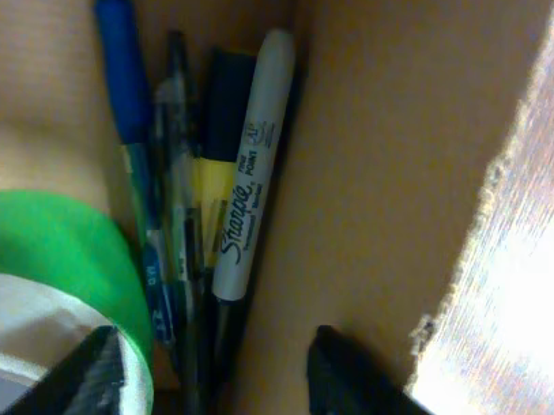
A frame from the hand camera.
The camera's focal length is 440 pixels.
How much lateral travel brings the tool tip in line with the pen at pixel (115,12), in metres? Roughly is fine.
0.03 m left
